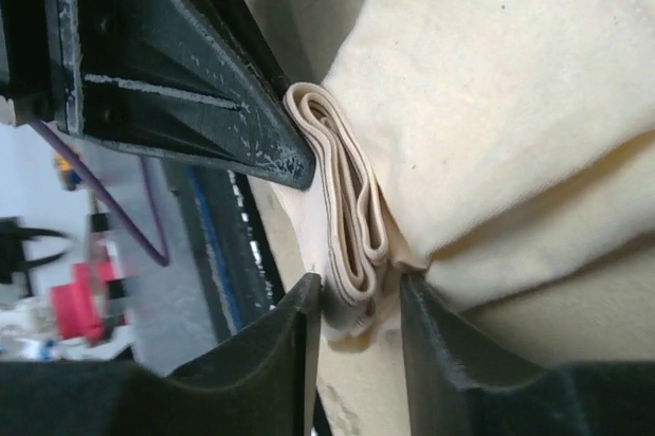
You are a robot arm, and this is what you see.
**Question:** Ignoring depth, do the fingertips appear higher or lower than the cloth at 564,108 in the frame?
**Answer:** The fingertips are lower in the frame.

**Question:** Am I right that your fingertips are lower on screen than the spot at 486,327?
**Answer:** No.

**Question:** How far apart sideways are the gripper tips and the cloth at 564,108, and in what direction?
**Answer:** Something like 41 millimetres to the right.

